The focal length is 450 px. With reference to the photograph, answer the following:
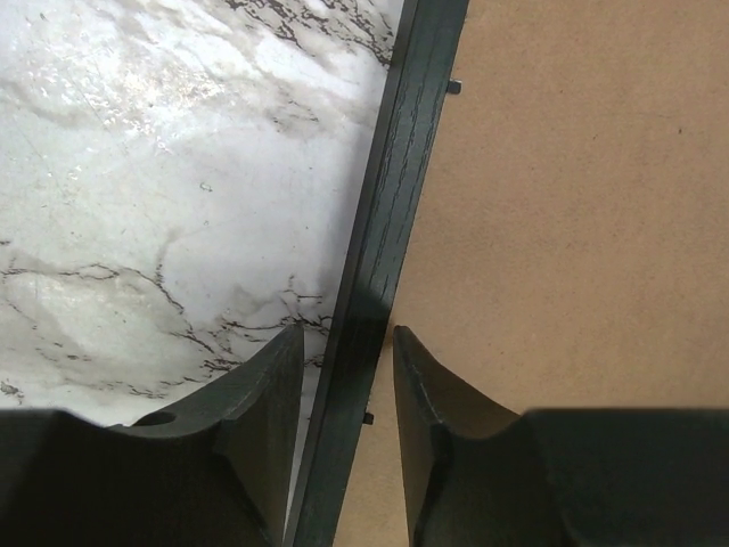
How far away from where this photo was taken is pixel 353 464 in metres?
0.166

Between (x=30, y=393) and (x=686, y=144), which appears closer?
(x=30, y=393)

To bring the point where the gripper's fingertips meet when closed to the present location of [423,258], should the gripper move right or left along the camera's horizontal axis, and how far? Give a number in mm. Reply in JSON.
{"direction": "right", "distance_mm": 25}

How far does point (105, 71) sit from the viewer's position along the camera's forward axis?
12.1 centimetres

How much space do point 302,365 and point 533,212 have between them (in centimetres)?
9.6

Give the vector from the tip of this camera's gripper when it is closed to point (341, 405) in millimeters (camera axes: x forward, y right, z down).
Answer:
(3, -3, 24)

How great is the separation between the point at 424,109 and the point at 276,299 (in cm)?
7.7

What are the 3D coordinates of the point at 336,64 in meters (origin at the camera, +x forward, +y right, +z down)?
(0.136, -0.010, -0.066)

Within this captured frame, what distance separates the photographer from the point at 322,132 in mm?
140

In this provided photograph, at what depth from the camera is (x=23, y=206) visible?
0.409 ft

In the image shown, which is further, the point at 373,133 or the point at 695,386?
the point at 695,386

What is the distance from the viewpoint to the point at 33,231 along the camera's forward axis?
5.00 inches

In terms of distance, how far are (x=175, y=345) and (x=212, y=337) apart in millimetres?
12

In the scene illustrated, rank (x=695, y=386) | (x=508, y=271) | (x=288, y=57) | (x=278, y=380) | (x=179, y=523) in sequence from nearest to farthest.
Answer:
(x=179, y=523) < (x=278, y=380) < (x=288, y=57) < (x=508, y=271) < (x=695, y=386)

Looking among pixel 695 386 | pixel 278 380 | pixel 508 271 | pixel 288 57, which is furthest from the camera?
pixel 695 386

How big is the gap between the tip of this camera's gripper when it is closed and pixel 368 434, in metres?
0.042

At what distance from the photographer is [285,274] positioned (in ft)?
0.490

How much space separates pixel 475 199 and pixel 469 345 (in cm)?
5.4

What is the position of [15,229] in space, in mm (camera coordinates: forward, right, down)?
(126, -100, -14)

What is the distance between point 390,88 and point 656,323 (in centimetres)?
15.0

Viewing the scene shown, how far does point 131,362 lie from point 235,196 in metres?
0.064

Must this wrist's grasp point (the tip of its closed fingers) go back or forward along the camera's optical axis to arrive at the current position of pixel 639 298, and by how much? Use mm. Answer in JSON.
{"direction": "forward", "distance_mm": 33}

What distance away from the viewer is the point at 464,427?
0.067 metres

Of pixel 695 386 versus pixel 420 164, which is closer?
pixel 420 164

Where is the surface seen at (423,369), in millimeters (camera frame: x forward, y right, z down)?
(102, 12, 21)

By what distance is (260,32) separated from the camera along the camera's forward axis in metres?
0.128

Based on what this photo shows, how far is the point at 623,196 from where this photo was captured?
16.6 cm
